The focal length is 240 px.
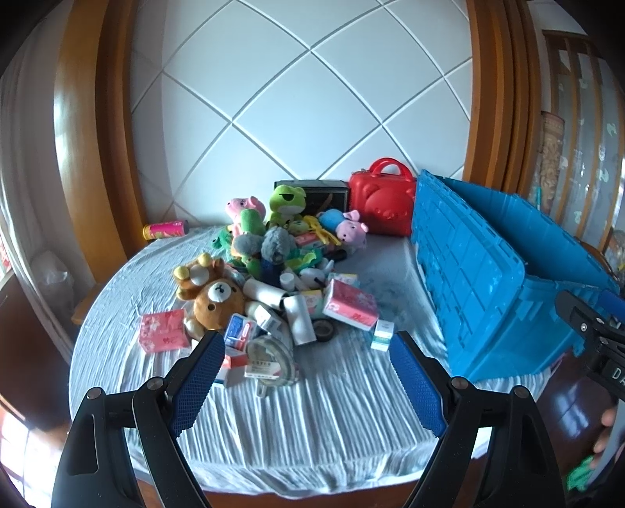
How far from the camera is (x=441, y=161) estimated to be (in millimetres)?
920

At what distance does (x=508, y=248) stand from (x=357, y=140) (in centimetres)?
78.4

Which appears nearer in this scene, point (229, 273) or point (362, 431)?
point (362, 431)

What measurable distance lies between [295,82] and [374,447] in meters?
1.077

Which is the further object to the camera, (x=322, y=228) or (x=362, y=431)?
(x=322, y=228)

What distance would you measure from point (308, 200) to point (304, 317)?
0.502 metres

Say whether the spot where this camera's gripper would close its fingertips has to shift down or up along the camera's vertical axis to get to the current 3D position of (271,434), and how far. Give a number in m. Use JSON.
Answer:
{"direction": "down", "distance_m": 0.243}

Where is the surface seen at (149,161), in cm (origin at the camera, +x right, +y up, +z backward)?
(-67.1, 44.8, -78.9)

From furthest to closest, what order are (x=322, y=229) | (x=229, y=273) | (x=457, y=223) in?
(x=322, y=229)
(x=229, y=273)
(x=457, y=223)

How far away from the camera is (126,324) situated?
19.48 inches

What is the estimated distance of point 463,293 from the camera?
34.6cm

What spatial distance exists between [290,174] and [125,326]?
796mm

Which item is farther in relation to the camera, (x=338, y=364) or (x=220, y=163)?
(x=220, y=163)

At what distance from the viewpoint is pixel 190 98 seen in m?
0.680

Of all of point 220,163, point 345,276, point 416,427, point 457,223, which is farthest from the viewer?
point 220,163

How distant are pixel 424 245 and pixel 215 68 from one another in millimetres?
956

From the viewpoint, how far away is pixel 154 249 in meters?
0.805

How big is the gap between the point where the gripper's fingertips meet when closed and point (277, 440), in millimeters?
318

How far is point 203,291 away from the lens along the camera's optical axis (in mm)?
469

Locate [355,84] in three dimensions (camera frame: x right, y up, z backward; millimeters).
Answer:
(182, 706, -721)

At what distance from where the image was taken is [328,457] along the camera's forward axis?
0.296 meters

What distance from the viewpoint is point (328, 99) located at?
2.481 ft

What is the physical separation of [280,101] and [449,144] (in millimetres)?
771

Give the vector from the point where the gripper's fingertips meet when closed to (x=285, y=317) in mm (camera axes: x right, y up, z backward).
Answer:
(-48, -74, -380)

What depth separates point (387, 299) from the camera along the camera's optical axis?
61.4cm

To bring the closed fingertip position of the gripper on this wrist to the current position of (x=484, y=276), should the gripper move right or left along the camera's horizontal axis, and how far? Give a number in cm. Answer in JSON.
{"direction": "right", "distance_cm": 25.7}

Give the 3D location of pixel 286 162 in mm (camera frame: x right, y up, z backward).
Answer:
(-86, 412, -887)
